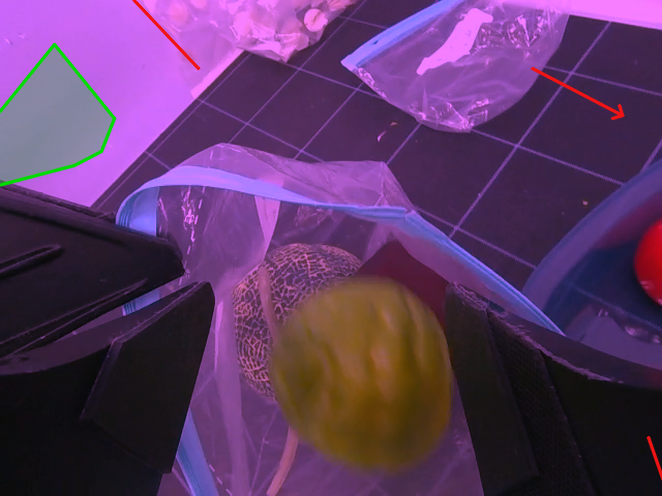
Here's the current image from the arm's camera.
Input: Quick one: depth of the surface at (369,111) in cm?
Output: Close to 47.7 cm.
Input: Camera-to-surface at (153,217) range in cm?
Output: I'd say 13.2 cm.
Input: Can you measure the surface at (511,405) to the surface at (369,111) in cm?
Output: 43.1 cm
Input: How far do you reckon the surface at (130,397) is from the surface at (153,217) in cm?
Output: My estimate is 6.1 cm.
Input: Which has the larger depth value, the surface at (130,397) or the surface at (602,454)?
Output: The surface at (130,397) sits farther back.
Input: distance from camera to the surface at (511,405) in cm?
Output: About 9.4 cm.
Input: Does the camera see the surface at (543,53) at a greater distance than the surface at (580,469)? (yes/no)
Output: yes
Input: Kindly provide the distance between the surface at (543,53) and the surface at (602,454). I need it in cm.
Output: roughly 45.7 cm
